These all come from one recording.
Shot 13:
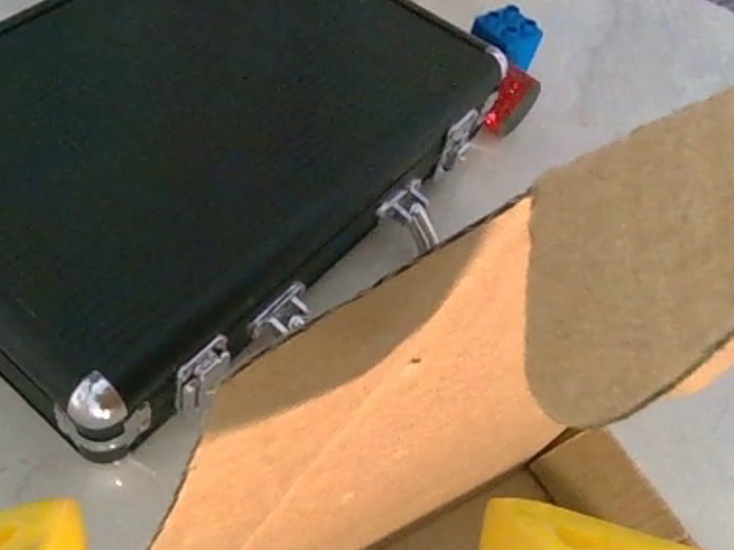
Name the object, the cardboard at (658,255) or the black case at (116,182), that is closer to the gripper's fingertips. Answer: the cardboard
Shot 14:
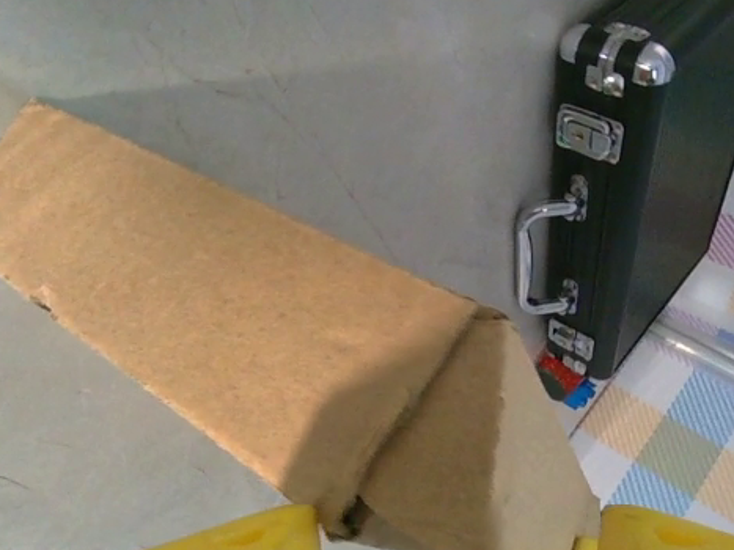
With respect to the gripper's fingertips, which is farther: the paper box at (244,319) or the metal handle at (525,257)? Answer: the metal handle
